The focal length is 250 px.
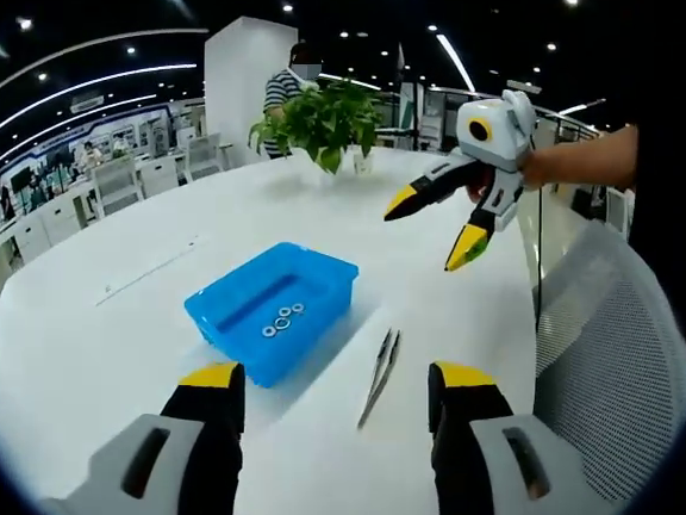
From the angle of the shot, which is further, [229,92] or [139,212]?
[229,92]

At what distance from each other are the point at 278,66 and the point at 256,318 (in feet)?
12.077

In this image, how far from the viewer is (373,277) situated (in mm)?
363

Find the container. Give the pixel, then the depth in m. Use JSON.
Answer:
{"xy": [273, 311], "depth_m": 0.294}

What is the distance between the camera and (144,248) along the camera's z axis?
42.1cm

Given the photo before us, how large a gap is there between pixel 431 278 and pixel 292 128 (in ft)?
1.825

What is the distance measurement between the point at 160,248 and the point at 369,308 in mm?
436

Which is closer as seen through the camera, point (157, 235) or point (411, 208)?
point (411, 208)

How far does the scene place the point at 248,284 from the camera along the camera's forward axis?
29.8cm

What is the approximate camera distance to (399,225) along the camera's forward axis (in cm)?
51.8

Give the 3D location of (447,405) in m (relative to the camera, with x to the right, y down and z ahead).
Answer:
(0.039, 0.055, 0.075)

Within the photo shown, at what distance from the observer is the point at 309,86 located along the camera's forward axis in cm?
133.1

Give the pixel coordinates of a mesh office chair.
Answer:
(616, 365)

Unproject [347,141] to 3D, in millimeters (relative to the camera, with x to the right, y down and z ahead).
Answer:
(13, -324, 650)

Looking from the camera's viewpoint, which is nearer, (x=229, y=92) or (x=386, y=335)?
(x=386, y=335)

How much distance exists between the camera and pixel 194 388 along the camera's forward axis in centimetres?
7.6

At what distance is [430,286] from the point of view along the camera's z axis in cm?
34.4

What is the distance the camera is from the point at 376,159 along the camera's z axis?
4.140ft

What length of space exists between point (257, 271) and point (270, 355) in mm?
142

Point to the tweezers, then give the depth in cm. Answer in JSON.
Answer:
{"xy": [380, 372], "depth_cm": 22.8}
